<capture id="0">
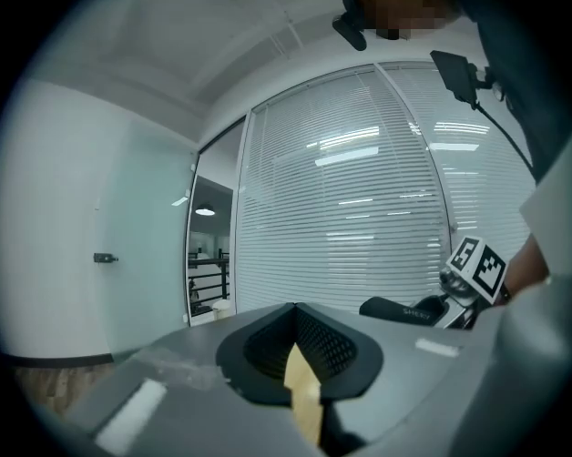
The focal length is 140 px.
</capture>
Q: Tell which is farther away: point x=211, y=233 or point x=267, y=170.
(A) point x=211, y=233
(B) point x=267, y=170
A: A
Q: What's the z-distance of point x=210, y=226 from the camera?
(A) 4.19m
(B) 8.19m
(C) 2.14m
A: C
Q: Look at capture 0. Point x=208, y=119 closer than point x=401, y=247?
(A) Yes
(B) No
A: B
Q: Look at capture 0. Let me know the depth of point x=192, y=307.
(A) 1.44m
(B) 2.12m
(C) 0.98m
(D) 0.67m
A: A
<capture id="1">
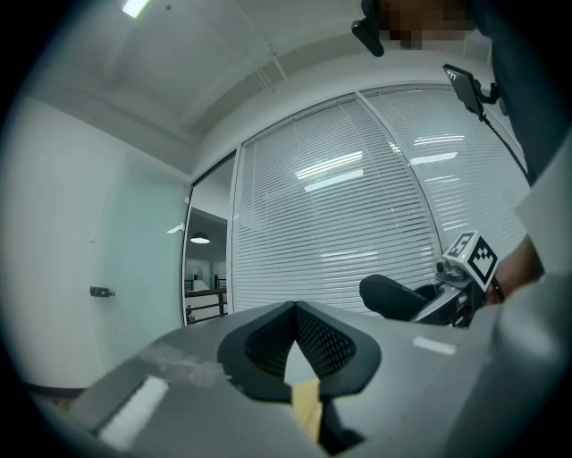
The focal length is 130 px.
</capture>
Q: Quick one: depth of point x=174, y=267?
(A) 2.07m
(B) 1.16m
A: B
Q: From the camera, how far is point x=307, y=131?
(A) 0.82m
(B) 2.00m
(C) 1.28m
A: A
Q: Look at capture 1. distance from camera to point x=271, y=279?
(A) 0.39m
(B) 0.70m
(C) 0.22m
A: B
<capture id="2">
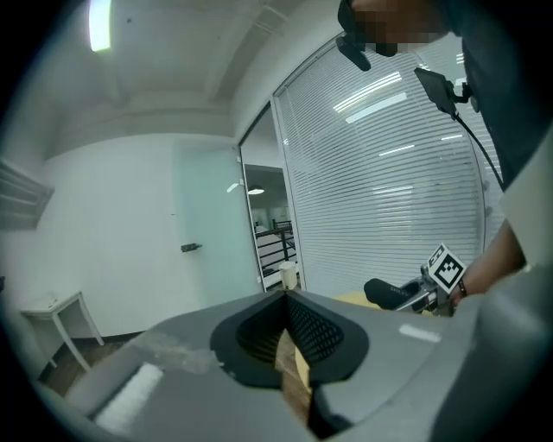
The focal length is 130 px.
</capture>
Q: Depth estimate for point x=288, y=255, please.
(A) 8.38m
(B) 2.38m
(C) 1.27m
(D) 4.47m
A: B
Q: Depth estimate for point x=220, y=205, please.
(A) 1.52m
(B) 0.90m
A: A
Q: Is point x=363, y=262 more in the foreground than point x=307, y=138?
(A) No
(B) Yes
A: B
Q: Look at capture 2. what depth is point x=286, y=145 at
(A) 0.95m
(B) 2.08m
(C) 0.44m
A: A
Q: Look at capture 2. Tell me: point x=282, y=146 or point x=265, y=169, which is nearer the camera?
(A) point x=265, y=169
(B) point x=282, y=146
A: B
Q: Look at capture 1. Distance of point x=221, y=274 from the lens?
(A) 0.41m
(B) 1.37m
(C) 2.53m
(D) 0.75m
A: C
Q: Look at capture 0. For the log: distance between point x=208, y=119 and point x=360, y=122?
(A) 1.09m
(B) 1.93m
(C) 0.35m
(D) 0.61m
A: B
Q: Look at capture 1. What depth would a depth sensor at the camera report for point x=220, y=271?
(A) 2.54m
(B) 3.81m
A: A
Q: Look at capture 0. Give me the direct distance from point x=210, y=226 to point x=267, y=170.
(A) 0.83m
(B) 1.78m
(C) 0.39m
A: B
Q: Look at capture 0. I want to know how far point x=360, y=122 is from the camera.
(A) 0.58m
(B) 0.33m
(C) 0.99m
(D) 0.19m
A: A
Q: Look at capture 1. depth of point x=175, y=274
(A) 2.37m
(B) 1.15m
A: B
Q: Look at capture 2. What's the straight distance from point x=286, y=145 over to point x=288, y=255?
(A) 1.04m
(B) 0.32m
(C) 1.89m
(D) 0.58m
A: C
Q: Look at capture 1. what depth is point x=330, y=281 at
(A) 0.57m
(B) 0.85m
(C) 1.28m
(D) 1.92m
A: A
